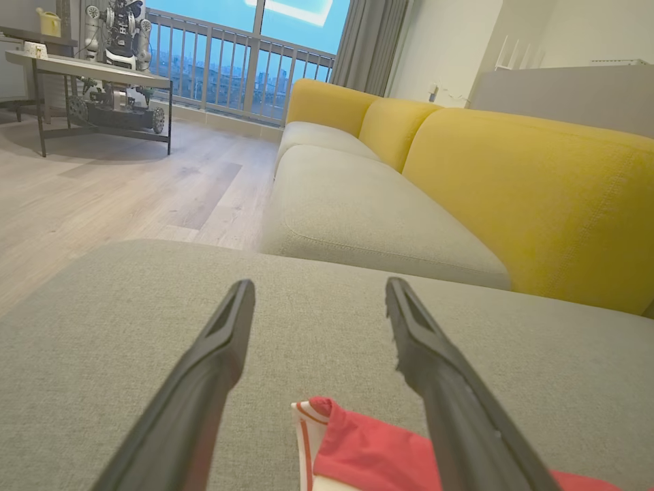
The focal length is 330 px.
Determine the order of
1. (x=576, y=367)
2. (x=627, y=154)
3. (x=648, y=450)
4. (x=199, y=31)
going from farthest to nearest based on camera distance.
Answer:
(x=199, y=31) → (x=627, y=154) → (x=576, y=367) → (x=648, y=450)

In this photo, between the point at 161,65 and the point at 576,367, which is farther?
the point at 161,65

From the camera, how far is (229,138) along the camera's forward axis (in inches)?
128.21

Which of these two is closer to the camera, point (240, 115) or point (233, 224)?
point (233, 224)

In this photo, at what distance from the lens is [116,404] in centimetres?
21.9

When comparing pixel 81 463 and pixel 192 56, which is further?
pixel 192 56

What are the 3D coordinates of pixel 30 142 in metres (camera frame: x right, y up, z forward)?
(-1.684, 0.590, 1.809)

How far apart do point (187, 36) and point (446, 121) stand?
3409mm

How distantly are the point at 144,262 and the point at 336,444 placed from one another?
0.319m

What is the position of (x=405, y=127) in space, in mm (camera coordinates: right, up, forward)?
(419, 634, 1824)

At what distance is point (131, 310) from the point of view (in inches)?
12.18

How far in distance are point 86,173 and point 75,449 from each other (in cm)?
180.8

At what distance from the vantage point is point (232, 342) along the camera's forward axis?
0.262ft

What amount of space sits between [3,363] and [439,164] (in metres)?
1.391

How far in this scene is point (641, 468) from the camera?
10.44 inches

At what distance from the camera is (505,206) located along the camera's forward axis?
91.1 centimetres

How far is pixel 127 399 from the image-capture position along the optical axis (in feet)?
0.736

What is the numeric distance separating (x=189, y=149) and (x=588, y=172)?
2495 mm

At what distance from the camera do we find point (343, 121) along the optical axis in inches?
113.32

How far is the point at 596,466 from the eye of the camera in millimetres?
257

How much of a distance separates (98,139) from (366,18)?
2.802 metres

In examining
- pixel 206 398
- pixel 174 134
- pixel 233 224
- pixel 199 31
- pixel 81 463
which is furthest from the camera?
pixel 199 31

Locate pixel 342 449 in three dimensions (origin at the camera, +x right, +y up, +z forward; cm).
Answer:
(1.0, -12.5, 19.7)
